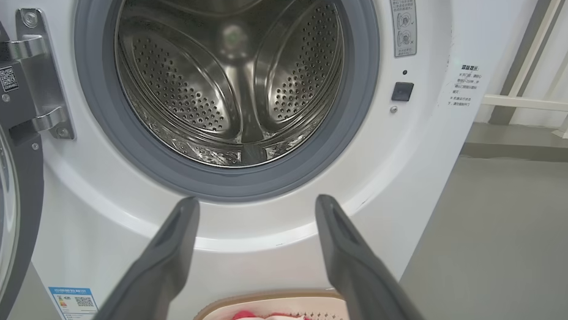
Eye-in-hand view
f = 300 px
Q: Can you tell how far the point at 515,222 is from the camera? Reply in plain English.
A: I'd say 98.2 cm.
Q: Can you tell how far the point at 232,230 is from the camera? Reply in plain English.
A: I'd say 45.7 cm.
Q: Can you tell how far the point at 459,92 is from the camera? Reply in plain English.
A: I'd say 36.7 cm.
Q: Can you tell how far the point at 108,115 is from the camera? Reply in plain English.
A: I'd say 34.7 cm.
Q: Can you tell how far the point at 29,293 is from the camera? Reply in plain English.
A: I'd say 58.2 cm.
Q: Can you tell how far the point at 75,182 is from the camera? Reply in plain English.
A: I'd say 37.4 cm.
